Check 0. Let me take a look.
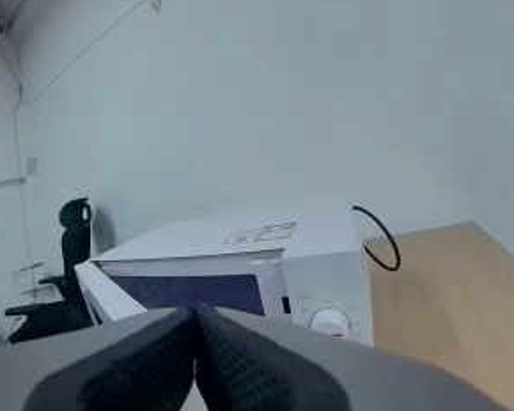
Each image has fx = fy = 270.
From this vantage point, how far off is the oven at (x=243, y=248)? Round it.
approx. 1 ft
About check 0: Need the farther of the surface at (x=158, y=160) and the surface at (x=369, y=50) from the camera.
the surface at (x=158, y=160)
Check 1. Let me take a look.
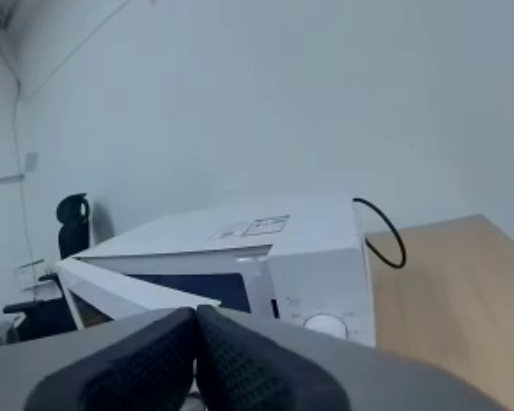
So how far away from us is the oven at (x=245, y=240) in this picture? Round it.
approx. 1 ft
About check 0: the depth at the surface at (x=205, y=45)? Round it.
approx. 4 ft
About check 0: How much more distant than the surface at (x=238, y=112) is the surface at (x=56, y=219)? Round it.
approx. 2 ft
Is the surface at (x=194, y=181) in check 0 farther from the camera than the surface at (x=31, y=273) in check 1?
nope
